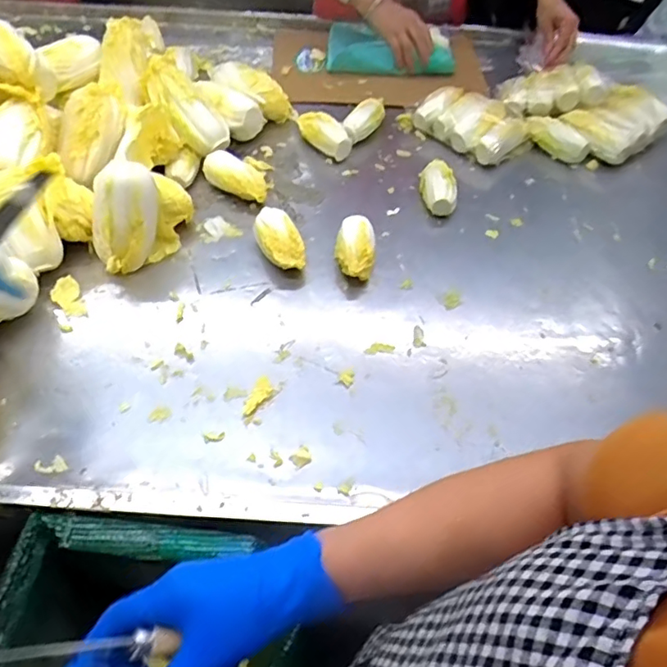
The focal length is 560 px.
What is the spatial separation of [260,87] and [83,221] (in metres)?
0.402

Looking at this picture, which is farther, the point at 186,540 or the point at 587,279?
the point at 587,279

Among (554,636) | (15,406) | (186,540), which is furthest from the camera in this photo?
(15,406)

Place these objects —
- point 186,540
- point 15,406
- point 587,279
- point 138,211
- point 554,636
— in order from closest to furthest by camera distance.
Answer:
point 554,636 < point 186,540 < point 15,406 < point 138,211 < point 587,279

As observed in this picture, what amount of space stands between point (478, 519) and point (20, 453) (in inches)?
19.12

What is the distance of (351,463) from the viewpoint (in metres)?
0.601

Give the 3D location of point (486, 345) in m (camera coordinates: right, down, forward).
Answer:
(0.195, 0.015, 0.714)

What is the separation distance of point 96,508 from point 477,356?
1.519ft

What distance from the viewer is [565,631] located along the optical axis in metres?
0.217

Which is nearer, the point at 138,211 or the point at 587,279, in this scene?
the point at 138,211

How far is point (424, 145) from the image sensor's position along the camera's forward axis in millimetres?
988

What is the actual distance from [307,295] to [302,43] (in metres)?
0.698

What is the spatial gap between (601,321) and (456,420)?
270 mm

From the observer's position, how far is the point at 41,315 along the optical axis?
72.3 centimetres

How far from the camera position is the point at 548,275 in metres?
0.785

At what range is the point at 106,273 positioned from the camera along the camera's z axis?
0.769 metres

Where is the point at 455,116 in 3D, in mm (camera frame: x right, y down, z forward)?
(204, -363, 939)

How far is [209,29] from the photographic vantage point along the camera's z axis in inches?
48.93

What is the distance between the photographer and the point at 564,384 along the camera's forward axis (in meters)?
0.699

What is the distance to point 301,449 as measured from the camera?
0.607 m

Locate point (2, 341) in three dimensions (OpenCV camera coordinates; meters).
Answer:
(-0.413, 0.010, 0.699)

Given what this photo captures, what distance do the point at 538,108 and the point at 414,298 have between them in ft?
1.685

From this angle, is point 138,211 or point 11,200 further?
point 138,211
